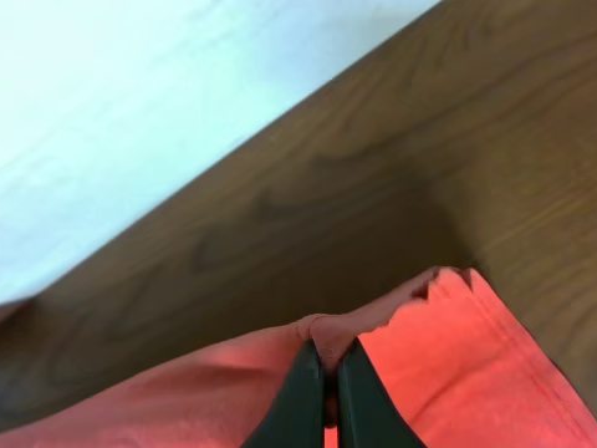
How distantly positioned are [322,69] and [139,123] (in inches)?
6.83

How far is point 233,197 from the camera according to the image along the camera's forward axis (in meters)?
0.44

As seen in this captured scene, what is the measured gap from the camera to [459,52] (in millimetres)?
367

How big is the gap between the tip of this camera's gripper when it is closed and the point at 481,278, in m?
0.27

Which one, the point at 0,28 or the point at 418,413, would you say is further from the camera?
the point at 418,413

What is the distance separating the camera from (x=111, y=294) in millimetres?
486

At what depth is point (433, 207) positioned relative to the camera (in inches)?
13.76

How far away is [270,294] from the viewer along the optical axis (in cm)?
40.0

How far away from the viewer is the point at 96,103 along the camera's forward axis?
1.020 ft

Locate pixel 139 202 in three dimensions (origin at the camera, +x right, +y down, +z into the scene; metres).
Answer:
(-0.169, -0.023, 0.445)

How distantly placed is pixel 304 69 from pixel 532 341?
303 millimetres

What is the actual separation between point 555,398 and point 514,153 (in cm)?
19.5

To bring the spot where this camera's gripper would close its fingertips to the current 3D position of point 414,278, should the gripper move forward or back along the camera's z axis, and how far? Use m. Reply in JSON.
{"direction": "forward", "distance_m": 0.249}

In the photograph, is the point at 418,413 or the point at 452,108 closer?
the point at 418,413

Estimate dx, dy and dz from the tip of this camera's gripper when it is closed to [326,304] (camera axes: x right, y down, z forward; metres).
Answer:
(0.020, 0.040, 0.279)

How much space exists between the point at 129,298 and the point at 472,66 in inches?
17.12

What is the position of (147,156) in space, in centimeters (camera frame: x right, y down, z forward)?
(-14.0, -6.3, 38.6)

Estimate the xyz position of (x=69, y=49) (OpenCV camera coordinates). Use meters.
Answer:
(-0.146, -0.112, 0.267)

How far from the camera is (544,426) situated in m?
0.28

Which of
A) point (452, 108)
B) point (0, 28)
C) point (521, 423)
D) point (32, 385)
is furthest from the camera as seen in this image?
point (32, 385)

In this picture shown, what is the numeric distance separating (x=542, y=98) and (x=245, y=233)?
0.30m

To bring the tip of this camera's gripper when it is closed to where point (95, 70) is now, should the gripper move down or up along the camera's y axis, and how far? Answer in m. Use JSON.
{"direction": "up", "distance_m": 0.140}

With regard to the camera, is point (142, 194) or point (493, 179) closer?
point (493, 179)

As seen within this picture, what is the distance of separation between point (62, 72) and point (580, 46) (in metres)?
0.40

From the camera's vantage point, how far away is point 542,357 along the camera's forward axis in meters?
0.29

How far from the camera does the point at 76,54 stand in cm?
27.2

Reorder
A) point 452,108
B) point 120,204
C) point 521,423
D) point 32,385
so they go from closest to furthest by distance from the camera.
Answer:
1. point 521,423
2. point 452,108
3. point 120,204
4. point 32,385
